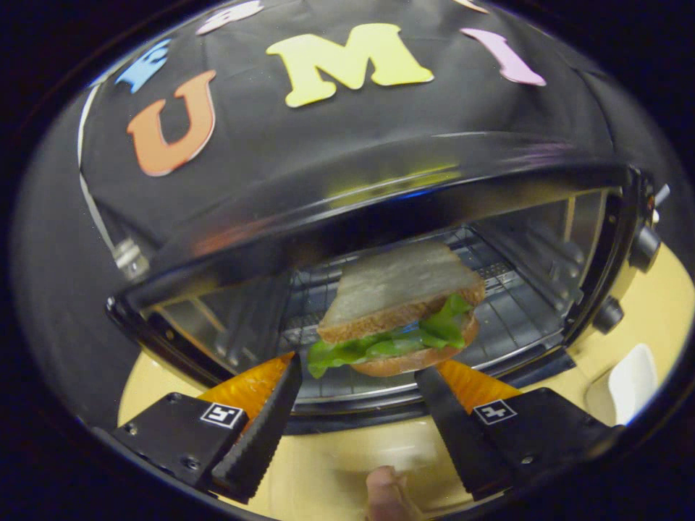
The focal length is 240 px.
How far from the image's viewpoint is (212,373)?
0.133 metres

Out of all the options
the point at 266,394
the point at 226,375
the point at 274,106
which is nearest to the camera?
the point at 266,394

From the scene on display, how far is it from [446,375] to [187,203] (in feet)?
1.871

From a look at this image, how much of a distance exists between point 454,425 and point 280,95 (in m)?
0.610

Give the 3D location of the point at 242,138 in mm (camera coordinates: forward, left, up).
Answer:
(405, 226, 302)

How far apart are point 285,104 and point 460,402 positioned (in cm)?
58.5

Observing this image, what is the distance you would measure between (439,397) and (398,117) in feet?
1.816

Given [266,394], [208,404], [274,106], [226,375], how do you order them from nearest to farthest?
1. [208,404]
2. [266,394]
3. [226,375]
4. [274,106]

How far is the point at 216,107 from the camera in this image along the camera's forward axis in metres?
0.354

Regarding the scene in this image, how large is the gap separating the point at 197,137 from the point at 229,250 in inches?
20.74

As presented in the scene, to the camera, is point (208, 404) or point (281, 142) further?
point (281, 142)

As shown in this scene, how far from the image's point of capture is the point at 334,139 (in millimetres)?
432

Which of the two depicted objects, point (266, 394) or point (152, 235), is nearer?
point (266, 394)

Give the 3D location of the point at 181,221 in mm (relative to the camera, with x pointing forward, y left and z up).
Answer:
(434, 385, 106)

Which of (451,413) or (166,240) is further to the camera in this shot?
(166,240)

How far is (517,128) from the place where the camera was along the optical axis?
1.337 feet

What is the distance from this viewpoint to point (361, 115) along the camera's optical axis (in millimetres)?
408

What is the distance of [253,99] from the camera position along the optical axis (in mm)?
367

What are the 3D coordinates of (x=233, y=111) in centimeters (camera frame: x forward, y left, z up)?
(37.0, 25.3, 38.1)

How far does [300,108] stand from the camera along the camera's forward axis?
0.396 meters

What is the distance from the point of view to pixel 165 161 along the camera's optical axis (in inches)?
15.00

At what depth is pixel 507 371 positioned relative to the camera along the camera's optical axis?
13.9cm

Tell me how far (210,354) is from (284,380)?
0.069 m
